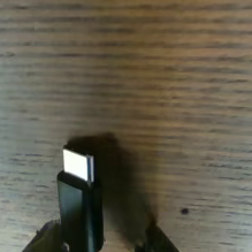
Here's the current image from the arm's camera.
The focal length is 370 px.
The 3D distance between the spot at (231,168) and the charger at (82,203) comes to 3.4 centimeters.
The difference in camera distance, the spot at (29,211) minus the spot at (63,70), is 2.9 centimeters.
distance from the spot at (49,37) to the spot at (63,70) is roughly 0.7 centimeters
